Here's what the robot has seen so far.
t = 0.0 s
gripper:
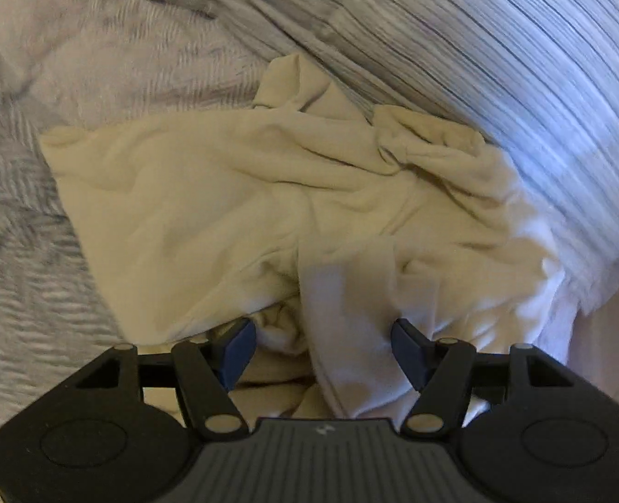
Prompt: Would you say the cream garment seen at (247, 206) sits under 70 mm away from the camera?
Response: no

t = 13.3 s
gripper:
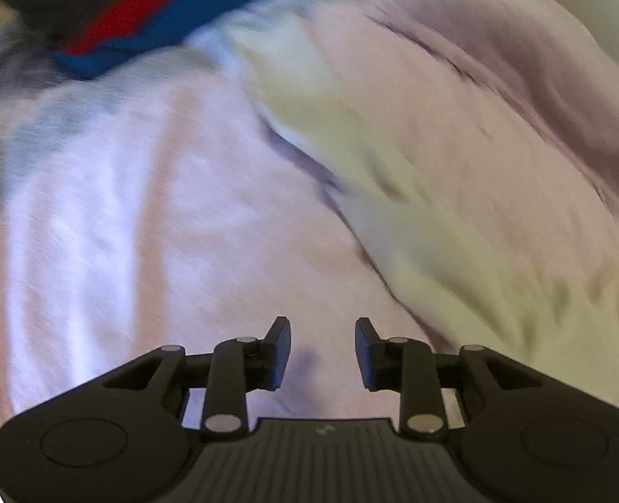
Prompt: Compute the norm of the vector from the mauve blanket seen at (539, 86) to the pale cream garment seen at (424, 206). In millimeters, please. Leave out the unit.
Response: 269

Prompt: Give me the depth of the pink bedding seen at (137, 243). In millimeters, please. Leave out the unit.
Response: 204

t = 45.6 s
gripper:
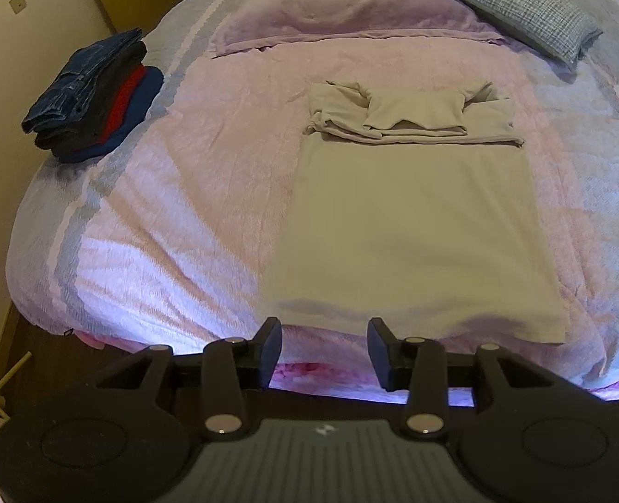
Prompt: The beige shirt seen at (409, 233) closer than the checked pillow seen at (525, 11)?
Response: yes

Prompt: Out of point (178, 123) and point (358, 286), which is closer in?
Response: point (358, 286)

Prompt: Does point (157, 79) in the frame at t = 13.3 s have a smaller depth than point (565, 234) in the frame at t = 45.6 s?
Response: yes

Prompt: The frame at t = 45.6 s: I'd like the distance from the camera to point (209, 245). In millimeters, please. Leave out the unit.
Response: 459

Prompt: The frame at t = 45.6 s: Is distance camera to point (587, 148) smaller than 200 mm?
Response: no

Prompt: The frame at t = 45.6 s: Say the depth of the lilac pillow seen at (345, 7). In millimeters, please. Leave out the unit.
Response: 699

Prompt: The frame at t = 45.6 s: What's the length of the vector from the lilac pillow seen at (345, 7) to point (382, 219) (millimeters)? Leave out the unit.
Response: 623

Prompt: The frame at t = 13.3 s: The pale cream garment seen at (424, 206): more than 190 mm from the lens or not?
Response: yes

